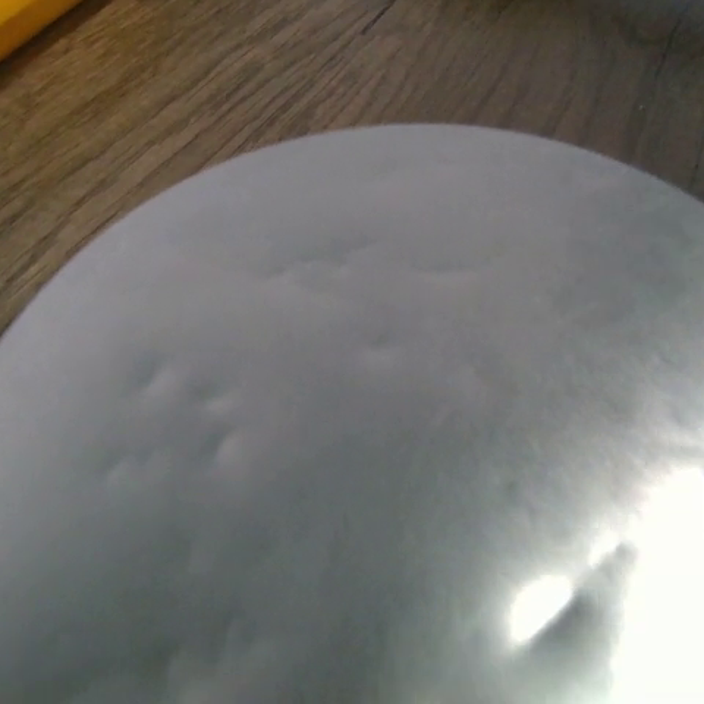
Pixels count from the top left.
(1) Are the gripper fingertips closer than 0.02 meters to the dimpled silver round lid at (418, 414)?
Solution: no
